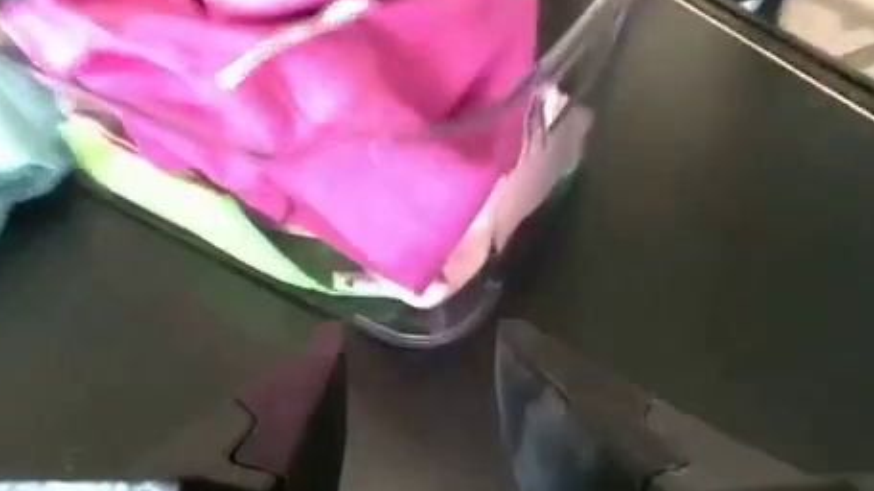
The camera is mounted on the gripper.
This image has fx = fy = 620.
Shift needed to aim at the magenta towel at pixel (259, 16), excluding any forward motion? Reply in plain English.
0.048 meters to the left and 0.056 meters up, then it's aligned.
Determine if the end effector, advanced 0.06 meters along its pointing direction, would still be short of the magenta towel.
Yes.
